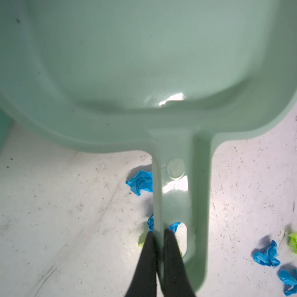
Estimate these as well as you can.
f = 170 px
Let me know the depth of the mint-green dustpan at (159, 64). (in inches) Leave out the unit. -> 3.7
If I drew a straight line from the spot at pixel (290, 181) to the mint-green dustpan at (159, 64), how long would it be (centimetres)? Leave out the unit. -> 19.8
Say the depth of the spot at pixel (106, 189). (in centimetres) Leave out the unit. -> 16.5
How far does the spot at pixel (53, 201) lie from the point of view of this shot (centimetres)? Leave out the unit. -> 16.3
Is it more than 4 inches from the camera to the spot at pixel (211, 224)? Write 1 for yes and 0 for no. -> 1
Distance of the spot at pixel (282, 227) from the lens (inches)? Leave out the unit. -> 7.4
